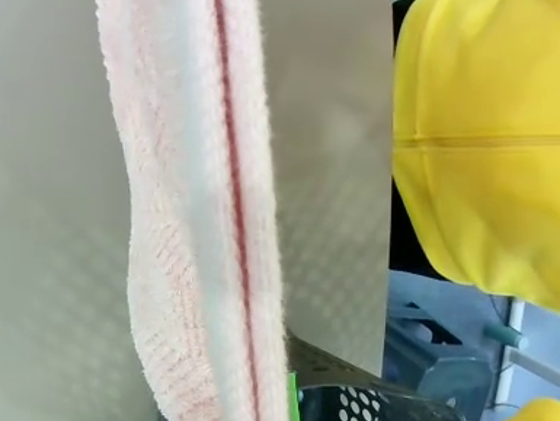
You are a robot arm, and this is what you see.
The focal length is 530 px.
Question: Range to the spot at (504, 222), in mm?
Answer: about 478 millimeters

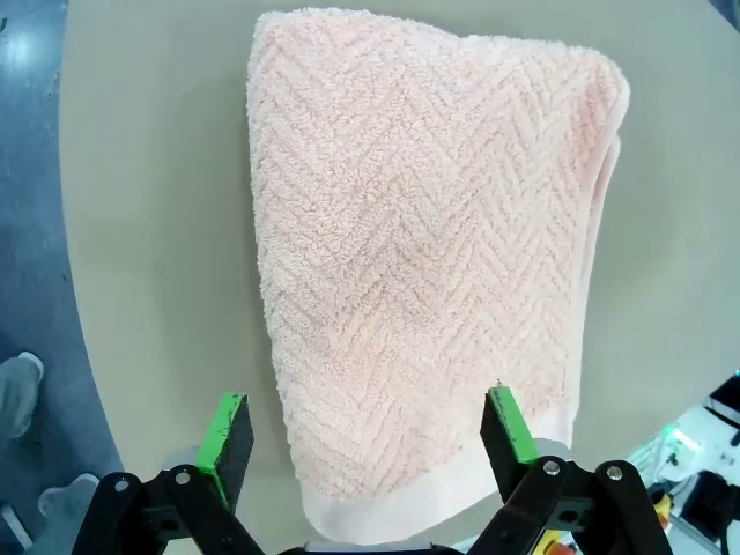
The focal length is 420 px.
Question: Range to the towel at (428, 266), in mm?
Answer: about 176 millimeters

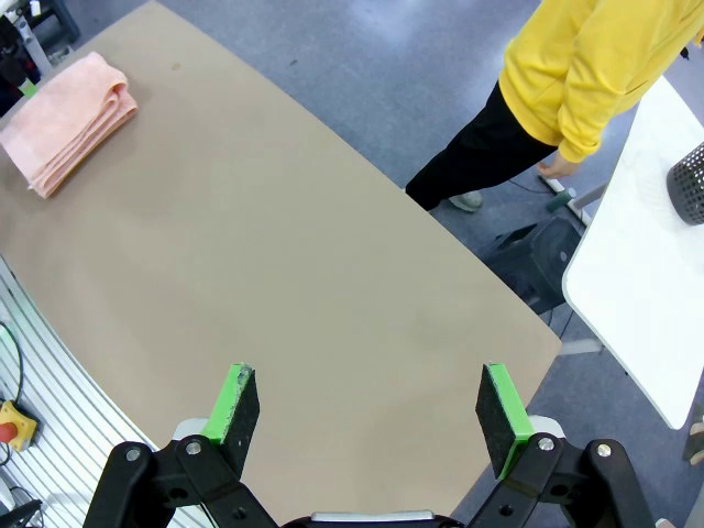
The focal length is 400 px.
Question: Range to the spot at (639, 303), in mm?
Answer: about 781 millimeters

